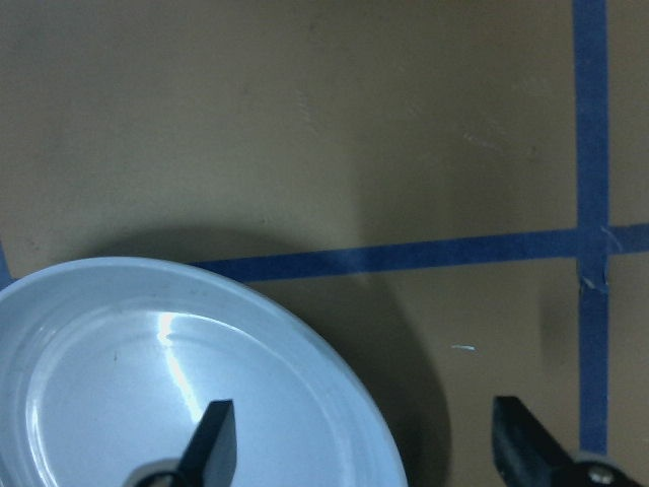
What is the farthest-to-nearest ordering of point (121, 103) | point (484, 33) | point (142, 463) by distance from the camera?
1. point (142, 463)
2. point (121, 103)
3. point (484, 33)

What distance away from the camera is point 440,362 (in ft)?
0.59

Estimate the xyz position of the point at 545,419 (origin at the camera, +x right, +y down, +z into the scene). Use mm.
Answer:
(83, 67, 179)

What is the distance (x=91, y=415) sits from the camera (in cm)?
20.9

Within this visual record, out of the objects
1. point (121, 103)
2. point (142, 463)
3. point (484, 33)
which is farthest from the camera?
point (142, 463)

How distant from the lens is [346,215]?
173mm

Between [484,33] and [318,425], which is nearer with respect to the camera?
[484,33]

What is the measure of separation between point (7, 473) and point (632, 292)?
10.91 inches

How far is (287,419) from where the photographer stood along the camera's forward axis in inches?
7.56

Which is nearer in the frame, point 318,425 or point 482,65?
point 482,65

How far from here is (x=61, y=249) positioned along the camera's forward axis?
0.20 metres

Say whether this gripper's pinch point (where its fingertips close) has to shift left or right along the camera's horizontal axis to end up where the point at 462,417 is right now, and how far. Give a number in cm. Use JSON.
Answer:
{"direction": "right", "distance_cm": 4.1}

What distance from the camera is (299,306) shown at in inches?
7.27

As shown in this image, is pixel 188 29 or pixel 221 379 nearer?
pixel 188 29

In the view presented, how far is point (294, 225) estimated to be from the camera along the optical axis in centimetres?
17.7

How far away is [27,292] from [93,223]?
35 millimetres

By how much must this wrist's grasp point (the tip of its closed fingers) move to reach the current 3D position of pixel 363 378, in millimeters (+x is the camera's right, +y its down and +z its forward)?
(3, -4, 27)

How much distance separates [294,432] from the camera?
0.633ft

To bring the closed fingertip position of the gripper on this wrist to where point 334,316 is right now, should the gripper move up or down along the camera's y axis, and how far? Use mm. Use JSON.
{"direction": "up", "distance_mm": 30}

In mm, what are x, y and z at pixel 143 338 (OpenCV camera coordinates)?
(-76, 39, 195)

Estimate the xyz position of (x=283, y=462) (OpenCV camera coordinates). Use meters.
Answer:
(-0.018, 0.091, 0.197)

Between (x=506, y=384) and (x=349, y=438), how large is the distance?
0.06 m

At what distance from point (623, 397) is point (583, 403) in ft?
0.04

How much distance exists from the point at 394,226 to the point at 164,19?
0.11 meters

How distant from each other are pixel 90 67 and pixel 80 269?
7.6 cm

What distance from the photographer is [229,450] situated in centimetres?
13.5

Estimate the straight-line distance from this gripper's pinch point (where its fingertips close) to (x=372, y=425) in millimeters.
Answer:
11
